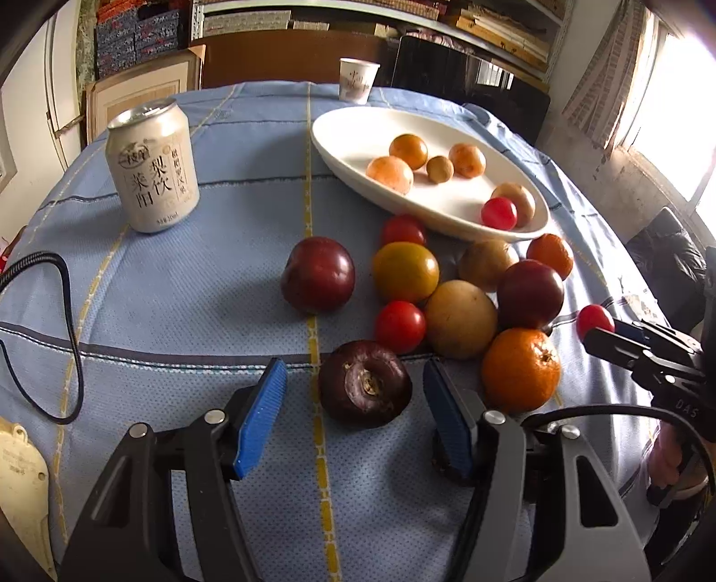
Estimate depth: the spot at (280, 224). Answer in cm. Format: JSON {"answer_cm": 18.8}
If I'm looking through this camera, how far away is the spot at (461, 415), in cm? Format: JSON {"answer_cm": 7.8}
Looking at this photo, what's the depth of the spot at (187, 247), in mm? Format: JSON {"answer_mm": 162}
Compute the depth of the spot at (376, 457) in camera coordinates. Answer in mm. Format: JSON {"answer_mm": 109}
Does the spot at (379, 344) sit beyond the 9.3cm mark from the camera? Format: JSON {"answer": true}
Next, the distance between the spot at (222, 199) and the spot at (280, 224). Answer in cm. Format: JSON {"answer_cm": 6.2}
